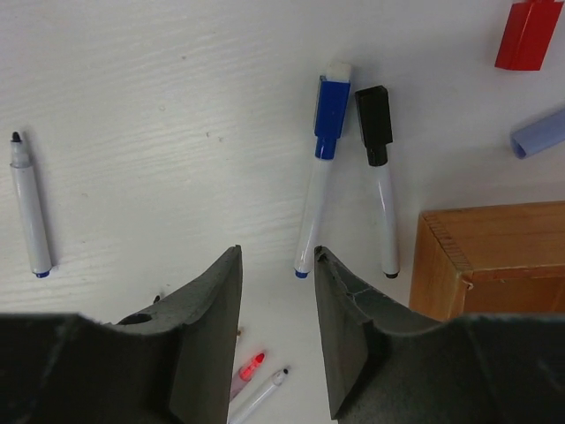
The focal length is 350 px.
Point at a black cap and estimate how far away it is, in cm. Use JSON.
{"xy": [373, 110], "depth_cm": 14.4}
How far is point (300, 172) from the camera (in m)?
0.171
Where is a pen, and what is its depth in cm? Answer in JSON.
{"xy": [332, 92], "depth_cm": 14.0}
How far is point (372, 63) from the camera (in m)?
0.145
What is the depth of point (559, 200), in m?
0.175
